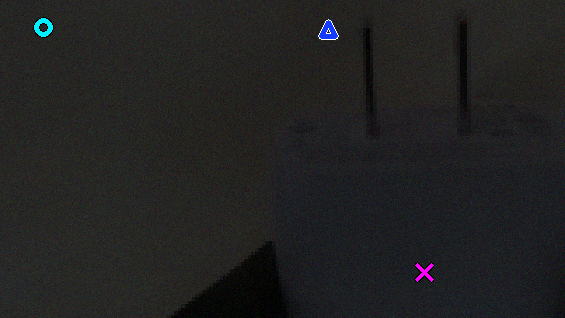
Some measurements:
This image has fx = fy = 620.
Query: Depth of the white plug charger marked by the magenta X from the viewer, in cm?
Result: 7.7 cm
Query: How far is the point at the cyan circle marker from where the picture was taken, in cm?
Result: 13.5 cm
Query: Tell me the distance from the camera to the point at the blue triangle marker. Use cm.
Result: 13.3 cm
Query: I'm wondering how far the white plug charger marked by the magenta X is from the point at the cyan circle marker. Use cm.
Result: 9.8 cm
